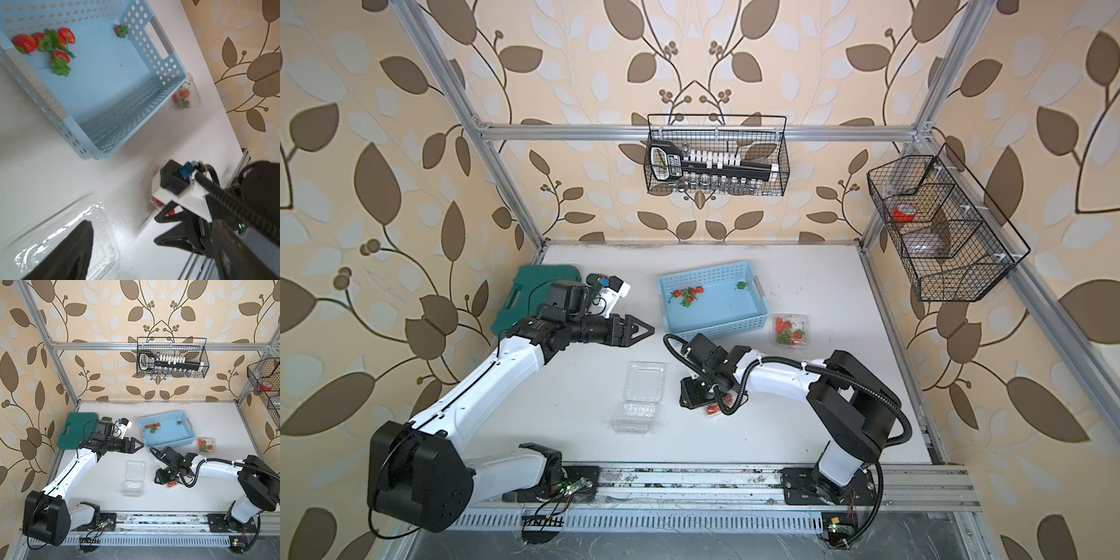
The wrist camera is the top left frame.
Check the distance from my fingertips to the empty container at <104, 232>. approx 19.3 cm
